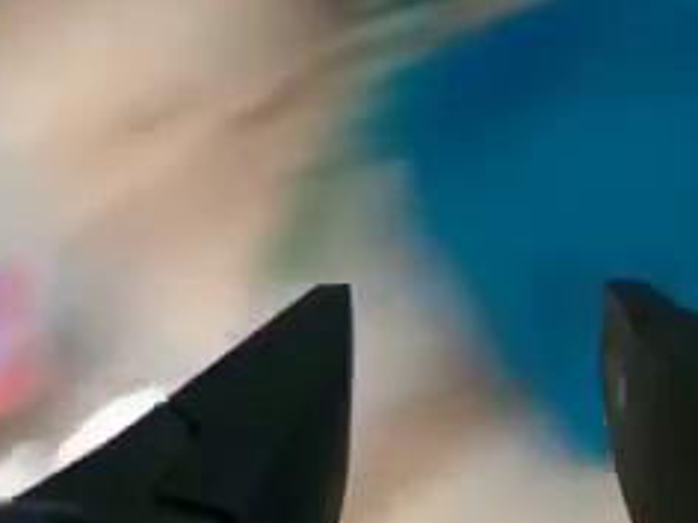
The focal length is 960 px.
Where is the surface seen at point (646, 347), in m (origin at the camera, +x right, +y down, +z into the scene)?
(0.028, 0.008, 0.089)

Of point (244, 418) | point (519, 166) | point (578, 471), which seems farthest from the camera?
point (519, 166)

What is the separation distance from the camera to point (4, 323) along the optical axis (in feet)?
0.957

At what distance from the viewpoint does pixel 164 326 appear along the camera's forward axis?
0.300 metres

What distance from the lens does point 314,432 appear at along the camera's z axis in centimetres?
8.3

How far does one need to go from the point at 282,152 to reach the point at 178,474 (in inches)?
10.21

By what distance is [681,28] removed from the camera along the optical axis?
348mm

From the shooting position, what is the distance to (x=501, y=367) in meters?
0.303

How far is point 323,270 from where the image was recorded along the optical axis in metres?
0.309

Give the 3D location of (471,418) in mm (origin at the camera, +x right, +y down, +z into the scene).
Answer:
(38, 48, 300)

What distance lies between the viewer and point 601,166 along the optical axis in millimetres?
328

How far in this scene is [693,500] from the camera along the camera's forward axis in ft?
0.267

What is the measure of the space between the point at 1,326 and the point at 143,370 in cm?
4.3

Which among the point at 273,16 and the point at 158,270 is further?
the point at 273,16

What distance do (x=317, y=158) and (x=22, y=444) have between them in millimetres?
125

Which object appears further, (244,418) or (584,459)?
(584,459)

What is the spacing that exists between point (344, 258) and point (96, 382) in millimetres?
84

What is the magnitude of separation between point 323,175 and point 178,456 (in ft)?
0.830

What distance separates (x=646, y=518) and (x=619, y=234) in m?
0.239

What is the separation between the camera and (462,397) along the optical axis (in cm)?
30.2

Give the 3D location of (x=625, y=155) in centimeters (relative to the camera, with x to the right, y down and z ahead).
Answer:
(9.7, -3.8, 33.0)

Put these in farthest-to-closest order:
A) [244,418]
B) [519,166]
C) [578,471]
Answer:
1. [519,166]
2. [578,471]
3. [244,418]
